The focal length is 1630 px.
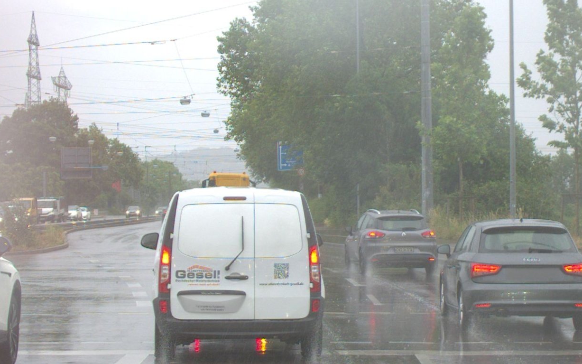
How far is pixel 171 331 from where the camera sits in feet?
52.7

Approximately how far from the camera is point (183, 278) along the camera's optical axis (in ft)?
52.7

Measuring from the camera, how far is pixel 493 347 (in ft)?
64.0

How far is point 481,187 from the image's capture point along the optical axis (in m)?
68.4

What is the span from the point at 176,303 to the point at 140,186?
1.19 m

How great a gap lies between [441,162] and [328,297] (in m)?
49.2

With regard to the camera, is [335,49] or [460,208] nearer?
[460,208]

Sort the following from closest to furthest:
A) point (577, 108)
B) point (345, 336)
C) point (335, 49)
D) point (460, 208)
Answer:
1. point (345, 336)
2. point (577, 108)
3. point (460, 208)
4. point (335, 49)

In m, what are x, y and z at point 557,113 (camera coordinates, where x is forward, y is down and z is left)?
(49.47, -2.06, -8.13)

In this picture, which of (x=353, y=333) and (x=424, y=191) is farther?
(x=424, y=191)

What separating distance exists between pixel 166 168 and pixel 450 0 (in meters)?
65.2

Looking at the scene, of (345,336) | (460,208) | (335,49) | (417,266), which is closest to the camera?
(345,336)

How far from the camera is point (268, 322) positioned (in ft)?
52.6

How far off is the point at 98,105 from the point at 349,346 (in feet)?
11.2

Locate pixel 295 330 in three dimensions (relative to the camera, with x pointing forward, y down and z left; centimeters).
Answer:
(1601, 145, -5)

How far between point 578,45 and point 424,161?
90.6 ft

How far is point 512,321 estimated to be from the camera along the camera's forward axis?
64.6 ft

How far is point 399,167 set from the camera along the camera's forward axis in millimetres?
71067

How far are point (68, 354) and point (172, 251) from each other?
1996 mm

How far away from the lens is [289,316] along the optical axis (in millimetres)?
16059

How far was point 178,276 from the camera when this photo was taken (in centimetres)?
1605

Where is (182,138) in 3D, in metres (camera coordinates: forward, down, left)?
(16.07, -0.42, 1.07)

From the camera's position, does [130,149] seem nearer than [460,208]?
Yes
